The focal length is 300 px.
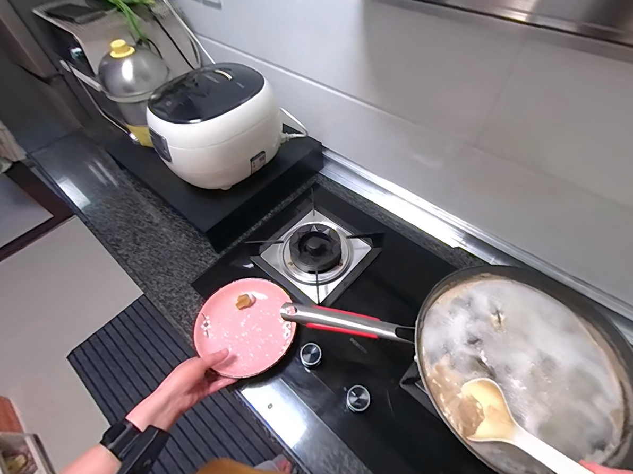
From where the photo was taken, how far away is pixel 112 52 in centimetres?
69.1

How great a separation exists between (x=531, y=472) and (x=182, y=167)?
0.80 metres

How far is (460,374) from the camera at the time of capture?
458 mm

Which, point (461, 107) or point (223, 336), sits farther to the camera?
point (461, 107)

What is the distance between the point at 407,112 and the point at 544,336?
0.61 m

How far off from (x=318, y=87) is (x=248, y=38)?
308 mm

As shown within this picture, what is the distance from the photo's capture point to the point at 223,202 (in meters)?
0.74

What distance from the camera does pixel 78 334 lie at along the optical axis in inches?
66.45

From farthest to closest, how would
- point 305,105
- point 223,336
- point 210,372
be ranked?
point 305,105 → point 223,336 → point 210,372

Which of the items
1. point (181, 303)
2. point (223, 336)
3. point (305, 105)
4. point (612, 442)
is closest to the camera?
point (612, 442)

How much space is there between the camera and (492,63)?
2.420 ft

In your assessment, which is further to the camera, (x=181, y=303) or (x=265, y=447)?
(x=265, y=447)

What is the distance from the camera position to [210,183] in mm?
730

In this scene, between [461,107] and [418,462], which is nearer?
[418,462]

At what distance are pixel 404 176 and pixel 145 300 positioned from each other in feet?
4.94

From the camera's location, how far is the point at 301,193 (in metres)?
0.88

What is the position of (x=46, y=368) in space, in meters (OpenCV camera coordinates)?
(-1.398, 0.684, 1.580)

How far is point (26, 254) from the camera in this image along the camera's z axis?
71.62 inches

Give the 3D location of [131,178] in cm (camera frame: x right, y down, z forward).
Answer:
(-57.8, -18.3, 95.1)

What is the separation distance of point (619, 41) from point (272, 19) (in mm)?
828

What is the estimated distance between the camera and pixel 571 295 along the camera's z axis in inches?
20.40

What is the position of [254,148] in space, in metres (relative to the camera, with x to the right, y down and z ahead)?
(-0.141, -0.201, 0.694)

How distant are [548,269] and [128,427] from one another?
0.79 metres
